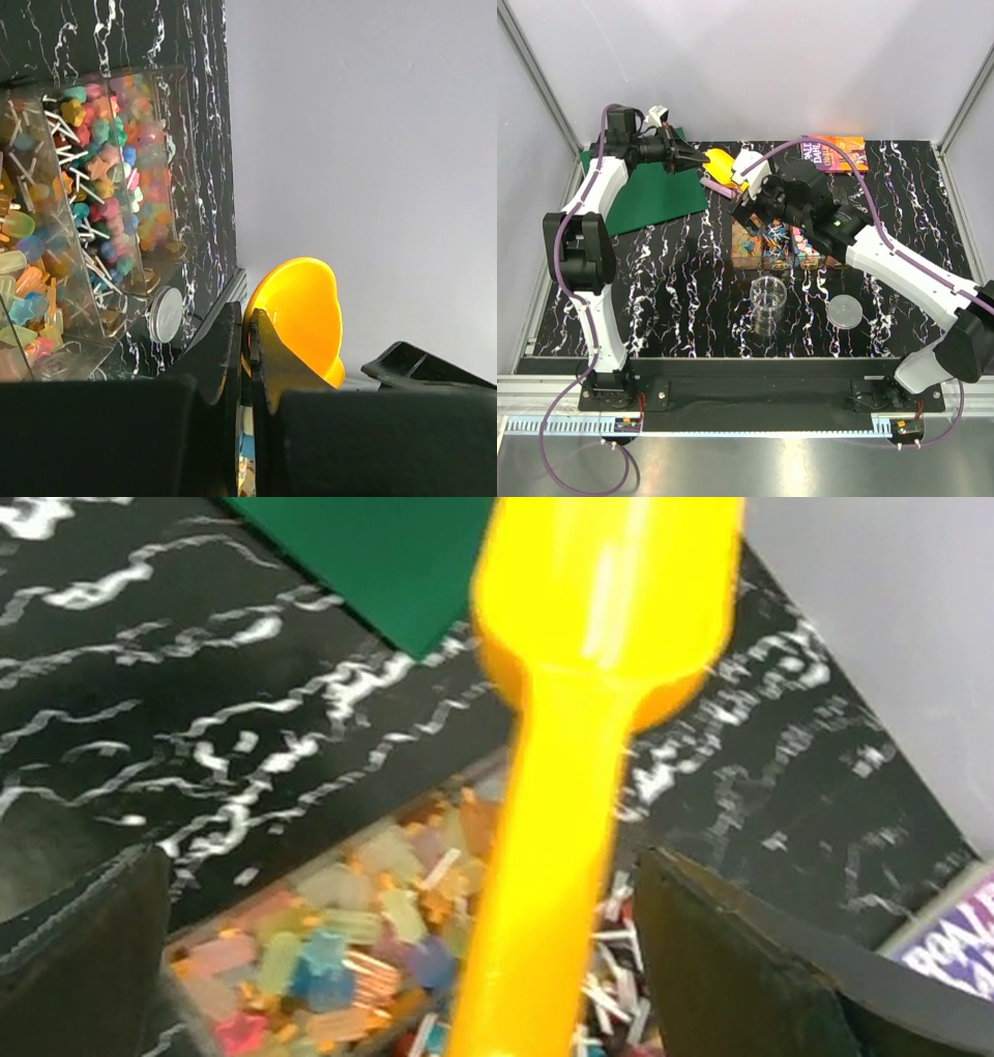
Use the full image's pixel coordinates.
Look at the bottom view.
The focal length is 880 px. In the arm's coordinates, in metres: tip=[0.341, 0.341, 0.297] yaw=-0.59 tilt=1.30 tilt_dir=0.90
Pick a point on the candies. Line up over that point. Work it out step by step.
Candies: pixel (332, 961)
Spot straight below the gripper: (231, 1038)
Offset right in the image ≈ 0.042 m
Offset up in the image ≈ 0.034 m
Image right, in the arm's axes = (cos(yaw), sin(yaw)) = (cos(-0.59), sin(-0.59)) = (0.831, -0.556)
Image up, in the arm's axes = (-sin(yaw), cos(yaw)) = (0.556, 0.831)
Move = offset right · image right + offset up · image up = 0.042 · (0.831, -0.556) + 0.034 · (0.556, 0.831) = (0.054, 0.005) m
New position = tip + move = (0.341, 0.341) + (0.054, 0.005) = (0.395, 0.346) m
Distance to move = √(0.054² + 0.005²) = 0.054 m
Already lined up (within 0.02 m)? 0.054 ≥ 0.02, so no
